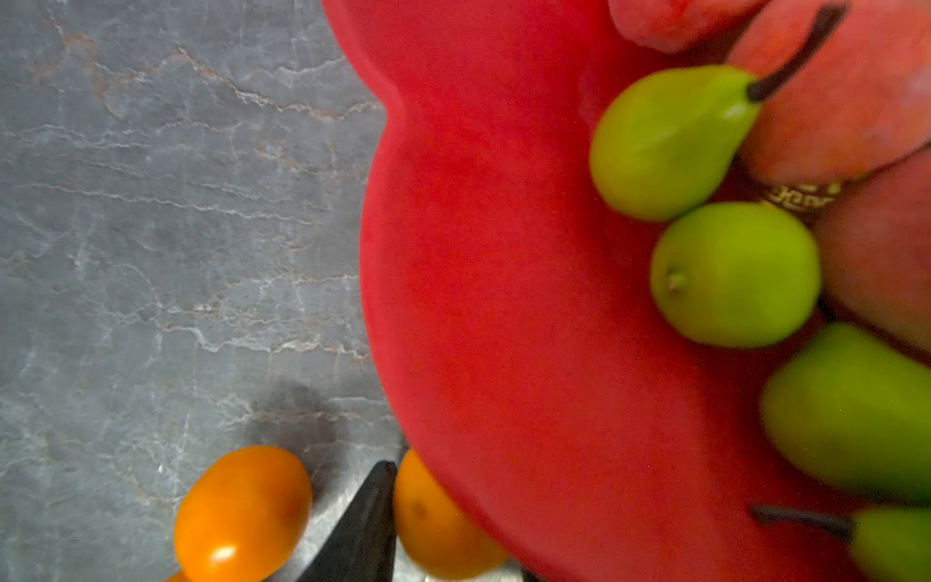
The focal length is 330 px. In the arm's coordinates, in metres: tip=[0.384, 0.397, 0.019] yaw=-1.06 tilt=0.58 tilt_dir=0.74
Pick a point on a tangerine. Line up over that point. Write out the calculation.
Tangerine: at (438, 518)
Going straight down, the gripper lands at: (458, 476)
Gap right in the image ≈ -0.001 m
Gap up in the image ≈ 0.000 m
Image right, in the arm's axes = (cos(yaw), sin(yaw)) = (cos(-1.06), sin(-1.06)) = (0.489, -0.872)
Image up, in the arm's axes = (-sin(yaw), cos(yaw)) = (0.872, 0.489)
Move = gap right * image right + gap up * image up = -0.001 * (0.489, -0.872) + 0.000 * (0.872, 0.489) = (0.000, 0.001) m
New position = tip + move = (0.384, 0.397) + (0.000, 0.001) = (0.384, 0.398) m
Length of the move = sqrt(0.000^2 + 0.001^2) = 0.001 m
Already lined up (within 0.02 m)? 0.001 < 0.02, so yes
